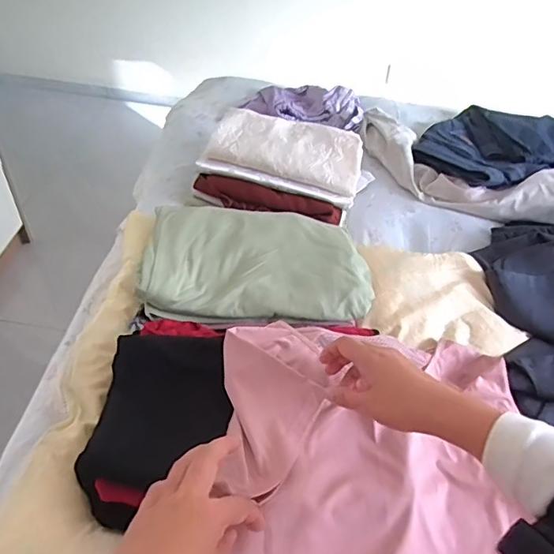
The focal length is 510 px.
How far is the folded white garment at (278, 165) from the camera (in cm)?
84.4
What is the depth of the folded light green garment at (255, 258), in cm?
68.6
